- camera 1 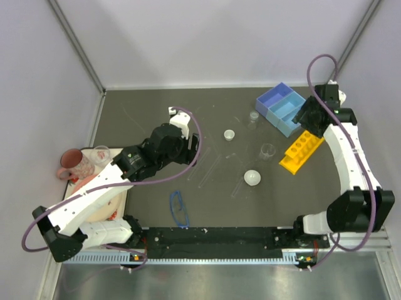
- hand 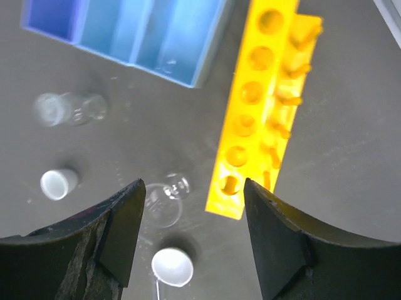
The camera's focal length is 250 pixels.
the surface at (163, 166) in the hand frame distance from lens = 370mm.
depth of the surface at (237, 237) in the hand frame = 366mm.
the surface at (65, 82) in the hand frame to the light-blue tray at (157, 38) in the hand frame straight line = 177mm.
